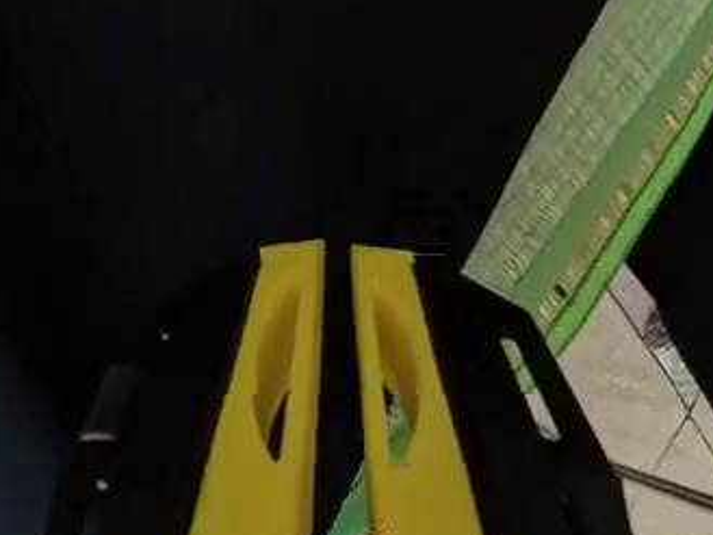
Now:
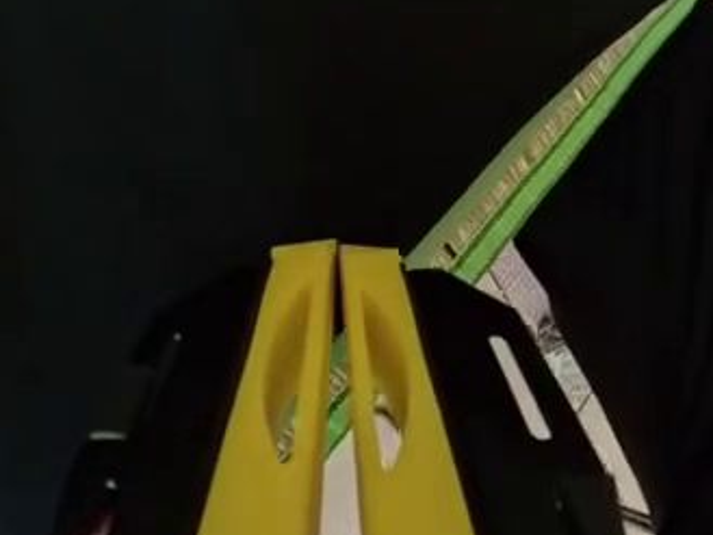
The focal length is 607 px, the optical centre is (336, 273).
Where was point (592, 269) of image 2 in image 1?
[698, 273]
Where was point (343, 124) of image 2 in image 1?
[455, 174]
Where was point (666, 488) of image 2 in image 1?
out of view
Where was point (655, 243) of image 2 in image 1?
out of view
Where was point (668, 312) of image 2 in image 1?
out of view
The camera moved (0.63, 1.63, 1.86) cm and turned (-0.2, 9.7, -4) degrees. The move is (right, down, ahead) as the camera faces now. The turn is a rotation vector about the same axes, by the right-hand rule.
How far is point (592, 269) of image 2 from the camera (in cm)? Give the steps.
Same point in image 1: (698, 273)
Lens distortion: too large to triangulate
Estimated depth ~ 39.5 cm
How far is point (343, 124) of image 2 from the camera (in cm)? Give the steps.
Same point in image 1: (455, 174)
Lens distortion: small
With the camera's turn undone = (455, 174) rotated by (0.2, -9.7, 4) degrees = (357, 179)
Disparity in y = 179 - 124 = 55 px
Pixels from centre = 179 - 273 = -94 px
Depth = (focal length * move down - pixels from centre * move ahead) / disparity = (607 * 1.63 - (-94) * 1.86) / 55 = (989.41 - (-174.84)) / 55 = 1164.25 / 55 = 21.2 cm
